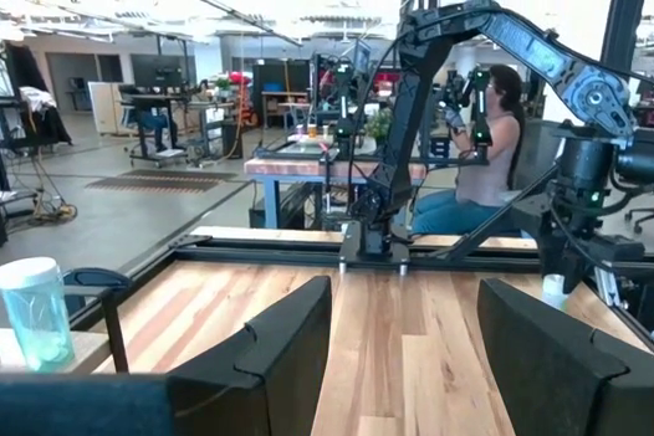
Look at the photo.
Depth-wise, along the approach, the white cap near (29,272) lies in front of the fingers by 98 millimeters.
To center on the white cap near (29,272), the arm must translate left.
